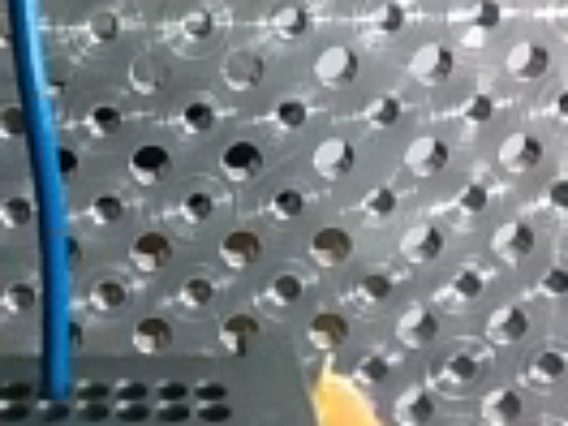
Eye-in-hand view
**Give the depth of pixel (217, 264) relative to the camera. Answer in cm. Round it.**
29

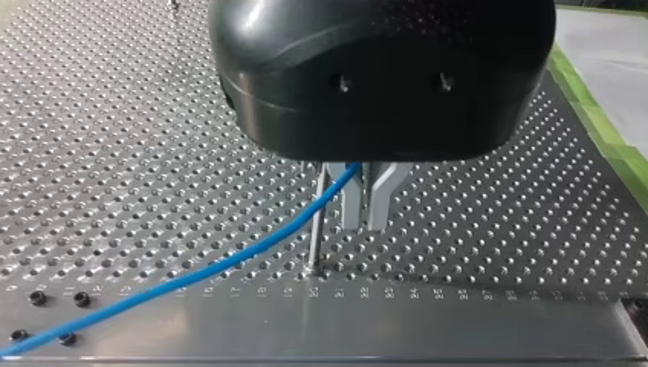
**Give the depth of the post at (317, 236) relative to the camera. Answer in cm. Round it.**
35

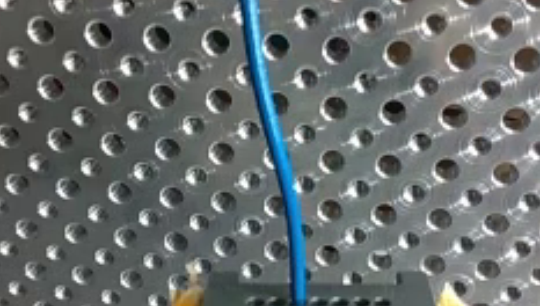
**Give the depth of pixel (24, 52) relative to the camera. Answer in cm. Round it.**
25

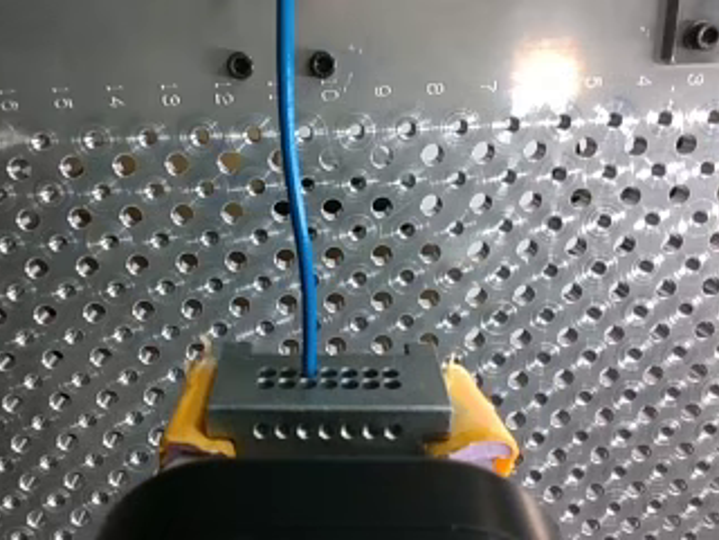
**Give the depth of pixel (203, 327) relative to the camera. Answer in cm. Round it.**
28

